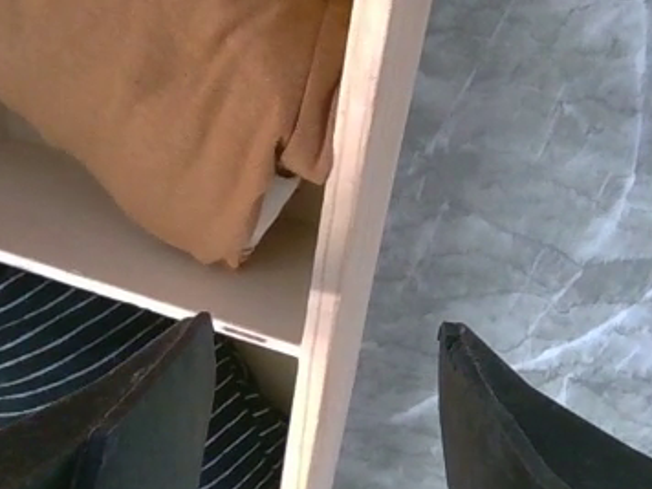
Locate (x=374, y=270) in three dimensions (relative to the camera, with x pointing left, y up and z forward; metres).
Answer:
(-0.013, -0.007, 0.217)

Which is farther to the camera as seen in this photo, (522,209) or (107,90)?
(522,209)

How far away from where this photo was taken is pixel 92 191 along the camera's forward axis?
0.684ft

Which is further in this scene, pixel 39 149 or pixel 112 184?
pixel 39 149

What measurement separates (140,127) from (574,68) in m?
0.094

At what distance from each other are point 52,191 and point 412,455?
0.436 feet

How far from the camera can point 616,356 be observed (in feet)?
0.680

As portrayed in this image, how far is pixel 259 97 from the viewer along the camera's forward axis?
0.473ft

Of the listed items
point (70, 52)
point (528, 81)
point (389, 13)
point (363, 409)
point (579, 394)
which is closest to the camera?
point (389, 13)

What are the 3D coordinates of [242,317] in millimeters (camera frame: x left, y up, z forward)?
(18, -16, 177)

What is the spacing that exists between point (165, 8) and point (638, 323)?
137mm

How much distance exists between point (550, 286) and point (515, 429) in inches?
4.72

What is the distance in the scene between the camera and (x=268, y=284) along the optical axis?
18.6 centimetres

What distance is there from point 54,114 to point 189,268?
0.150ft

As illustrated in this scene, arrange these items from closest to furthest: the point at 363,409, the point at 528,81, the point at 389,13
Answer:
the point at 389,13, the point at 528,81, the point at 363,409

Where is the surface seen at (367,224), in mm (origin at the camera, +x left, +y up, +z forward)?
(-9, 4, 174)

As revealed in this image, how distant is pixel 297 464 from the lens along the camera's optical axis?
19.2 centimetres

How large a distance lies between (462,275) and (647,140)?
0.059 metres

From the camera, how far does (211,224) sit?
0.166 metres

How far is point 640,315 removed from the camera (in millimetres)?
199

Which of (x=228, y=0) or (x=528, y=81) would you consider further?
(x=528, y=81)

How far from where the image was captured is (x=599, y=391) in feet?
0.704

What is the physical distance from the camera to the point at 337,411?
0.221m
